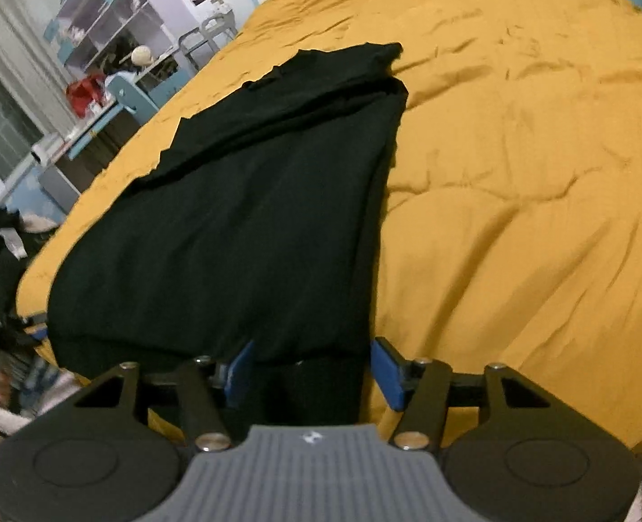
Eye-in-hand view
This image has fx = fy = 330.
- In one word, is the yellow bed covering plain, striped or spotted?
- Plain
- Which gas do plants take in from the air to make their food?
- Carbon dioxide
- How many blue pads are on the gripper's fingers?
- Two pads
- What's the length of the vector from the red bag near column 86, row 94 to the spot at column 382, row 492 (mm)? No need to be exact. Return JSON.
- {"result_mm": 3127}
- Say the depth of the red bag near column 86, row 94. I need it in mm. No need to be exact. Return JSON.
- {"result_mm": 2030}
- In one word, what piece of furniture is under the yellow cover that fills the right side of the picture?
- Bed
